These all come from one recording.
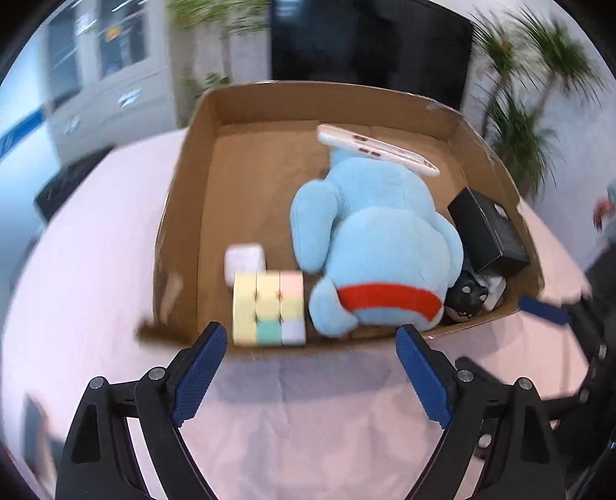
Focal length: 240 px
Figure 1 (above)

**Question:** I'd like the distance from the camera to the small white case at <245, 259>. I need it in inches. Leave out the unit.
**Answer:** 9

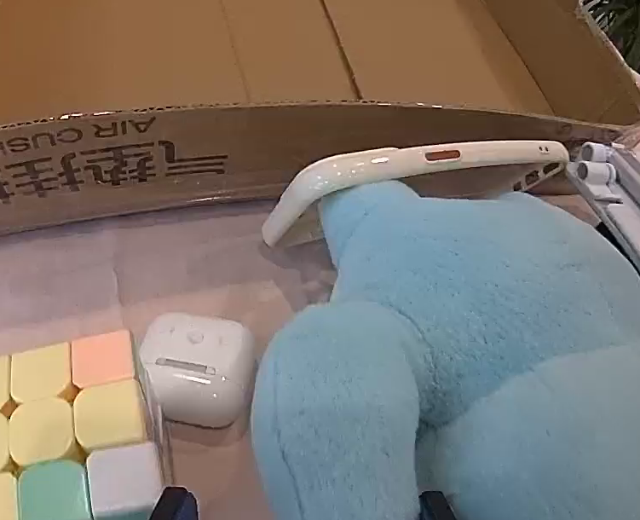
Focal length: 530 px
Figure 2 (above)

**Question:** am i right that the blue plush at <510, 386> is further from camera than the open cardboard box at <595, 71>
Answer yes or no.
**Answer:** No.

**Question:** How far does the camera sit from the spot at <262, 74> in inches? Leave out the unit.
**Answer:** 11

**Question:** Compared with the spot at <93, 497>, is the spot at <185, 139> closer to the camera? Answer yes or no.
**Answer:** No.

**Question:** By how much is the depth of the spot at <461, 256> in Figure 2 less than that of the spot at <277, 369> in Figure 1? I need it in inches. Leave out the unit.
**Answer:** 3

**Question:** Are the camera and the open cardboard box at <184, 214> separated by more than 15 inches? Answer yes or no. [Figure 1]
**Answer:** No.

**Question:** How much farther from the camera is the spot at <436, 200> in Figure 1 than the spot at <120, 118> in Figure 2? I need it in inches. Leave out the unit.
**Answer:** 4

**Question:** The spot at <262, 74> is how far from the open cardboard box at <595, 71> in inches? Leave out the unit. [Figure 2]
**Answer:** 9

